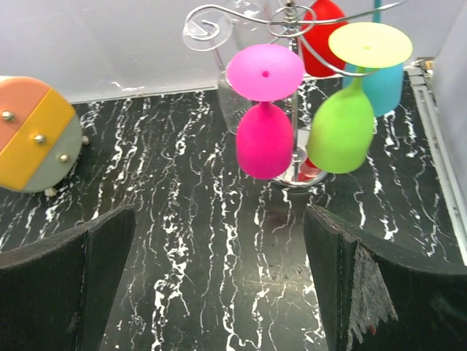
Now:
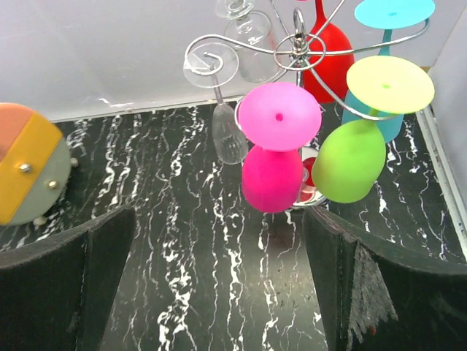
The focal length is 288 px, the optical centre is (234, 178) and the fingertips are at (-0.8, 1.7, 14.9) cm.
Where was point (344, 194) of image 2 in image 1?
[335, 164]
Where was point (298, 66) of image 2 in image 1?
[288, 34]
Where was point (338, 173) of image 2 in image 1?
[327, 140]
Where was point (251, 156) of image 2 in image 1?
[244, 121]
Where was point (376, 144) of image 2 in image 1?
[363, 108]
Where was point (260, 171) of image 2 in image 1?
[252, 134]
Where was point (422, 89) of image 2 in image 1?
[399, 49]
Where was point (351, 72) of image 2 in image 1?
[333, 36]
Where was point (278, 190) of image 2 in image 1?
[269, 152]
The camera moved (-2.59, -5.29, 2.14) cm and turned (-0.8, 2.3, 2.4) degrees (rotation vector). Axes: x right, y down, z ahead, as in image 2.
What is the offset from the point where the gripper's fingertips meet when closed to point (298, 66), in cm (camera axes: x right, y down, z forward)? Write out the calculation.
Same point in image 1: (288, 34)
Lens distortion: small
Without the rotation = (288, 34) rotated by (0.8, -2.3, -2.4) degrees = (270, 28)
Parallax in y = 28 - 66 = -38 px
Pixels from centre = 28 - 178 = -150 px
Depth = (focal length * move down - pixels from centre * move ahead) / parallax = (288 * (-5.29) - (-150) * 2.14) / (-38) = (-1523.52 - (-321)) / (-38) = -1202.52 / (-38) = 31.6 cm
Right of the camera = (x - centre x) * depth / focal length = (298 - 234) * 31.6 / 288 = 7.0 cm
Down from the camera = (y - centre y) * depth / focal length = (66 - 178) * 31.6 / 288 = -12.3 cm
From the fingertips = (right, down, depth) - fingertips = (7.0, -12.3, 31.6) - (-0.8, 1.7, 14.9) = (7.8, -14.0, 16.7) cm
Between the fingers? no
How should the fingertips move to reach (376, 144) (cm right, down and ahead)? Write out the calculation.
Same point in image 1: (363, 108)
Lens distortion: small
Without the rotation = (363, 108) rotated by (0.8, -2.3, -2.4) degrees = (347, 100)
Parallax in y = 100 - 144 = -44 px
Pixels from centre = 100 - 178 = -78 px
Depth = (focal length * move down - pixels from centre * move ahead) / parallax = (288 * (-5.29) - (-78) * 2.14) / (-44) = (-1523.52 - (-166.92)) / (-44) = -1356.6 / (-44) = 30.8 cm
Right of the camera ≈ 15.3 cm
Down from the camera ≈ -3.6 cm
From the fingertips = (right, down, depth) - fingertips = (15.3, -3.6, 30.8) - (-0.8, 1.7, 14.9) = (16.1, -5.3, 15.9) cm
Between the fingers? no
